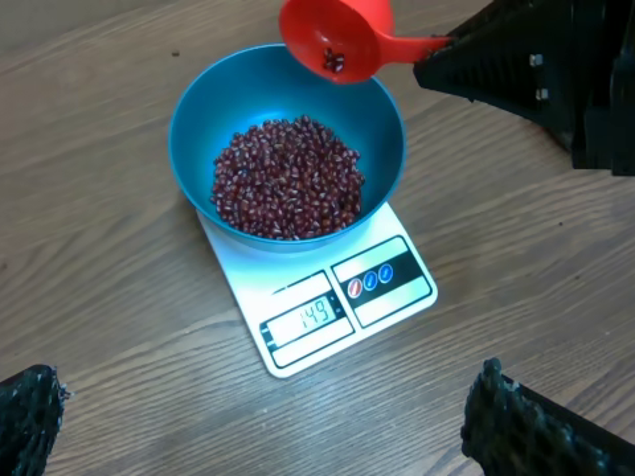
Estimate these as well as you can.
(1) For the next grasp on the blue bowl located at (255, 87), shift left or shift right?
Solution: left
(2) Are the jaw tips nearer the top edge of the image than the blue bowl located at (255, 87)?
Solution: no
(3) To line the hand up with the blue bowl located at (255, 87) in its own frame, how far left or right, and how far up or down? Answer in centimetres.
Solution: left 1.3 centimetres, then up 2.8 centimetres
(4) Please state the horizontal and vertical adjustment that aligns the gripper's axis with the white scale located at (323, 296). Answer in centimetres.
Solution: right 4.2 centimetres, then down 12.1 centimetres
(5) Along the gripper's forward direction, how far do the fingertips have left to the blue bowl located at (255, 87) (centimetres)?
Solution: 30.7 centimetres
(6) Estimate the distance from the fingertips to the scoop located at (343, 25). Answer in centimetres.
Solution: 20.5 centimetres
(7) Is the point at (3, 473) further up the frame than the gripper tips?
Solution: no
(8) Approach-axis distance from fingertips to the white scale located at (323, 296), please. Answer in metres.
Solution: 0.218 metres
